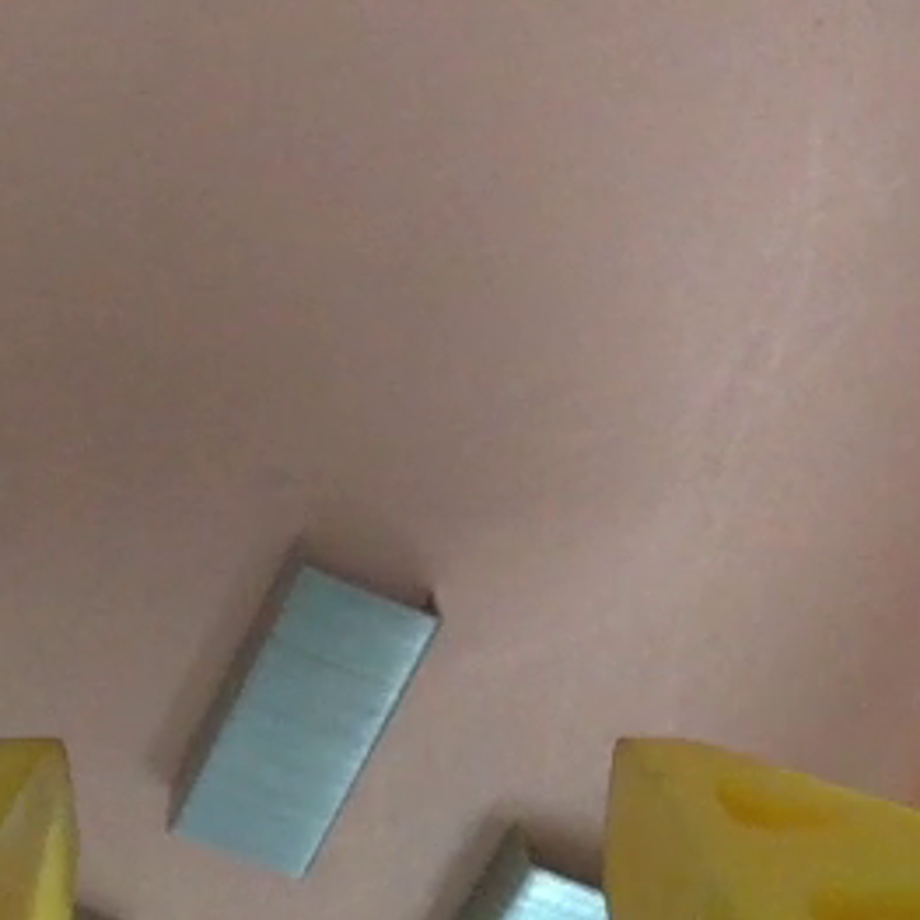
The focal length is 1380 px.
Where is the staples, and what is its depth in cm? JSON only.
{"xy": [306, 722], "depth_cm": 11.5}
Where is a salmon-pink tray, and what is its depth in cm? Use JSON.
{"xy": [585, 89], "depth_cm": 10.7}
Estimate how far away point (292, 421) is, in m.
0.11
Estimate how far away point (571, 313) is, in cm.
11.2
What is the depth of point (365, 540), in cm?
11.6
